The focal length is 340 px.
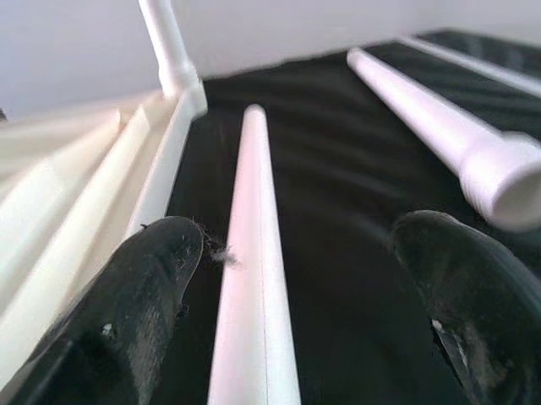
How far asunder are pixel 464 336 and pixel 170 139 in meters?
0.321

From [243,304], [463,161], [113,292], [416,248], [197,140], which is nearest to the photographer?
[113,292]

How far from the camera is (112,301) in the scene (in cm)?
5.9

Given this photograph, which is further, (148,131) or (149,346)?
(148,131)

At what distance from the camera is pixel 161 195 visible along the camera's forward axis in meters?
0.279

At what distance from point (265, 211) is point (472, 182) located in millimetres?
128

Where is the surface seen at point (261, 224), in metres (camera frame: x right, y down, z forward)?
(-0.005, 0.017, 0.212)

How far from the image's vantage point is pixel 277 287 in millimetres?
172

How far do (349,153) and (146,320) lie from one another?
0.275 metres

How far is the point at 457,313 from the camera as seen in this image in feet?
0.238

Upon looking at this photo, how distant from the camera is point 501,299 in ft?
0.205

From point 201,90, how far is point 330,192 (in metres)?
0.273

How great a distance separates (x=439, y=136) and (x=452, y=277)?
0.210 metres

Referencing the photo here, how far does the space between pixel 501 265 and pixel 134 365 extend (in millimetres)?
70

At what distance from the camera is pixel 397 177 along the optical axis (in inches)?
10.64

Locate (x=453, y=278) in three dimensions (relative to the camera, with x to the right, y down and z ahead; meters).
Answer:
(0.040, 0.018, 0.075)

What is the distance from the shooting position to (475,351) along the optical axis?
6.7 cm

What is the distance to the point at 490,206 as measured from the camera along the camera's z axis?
0.617 feet

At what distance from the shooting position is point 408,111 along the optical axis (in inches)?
12.19

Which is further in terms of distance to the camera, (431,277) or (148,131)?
(148,131)

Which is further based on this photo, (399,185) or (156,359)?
(399,185)

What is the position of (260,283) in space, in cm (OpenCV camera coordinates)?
(-0.5, 4.3, 16.9)

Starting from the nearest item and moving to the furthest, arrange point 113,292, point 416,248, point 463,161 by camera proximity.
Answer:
point 113,292 < point 416,248 < point 463,161
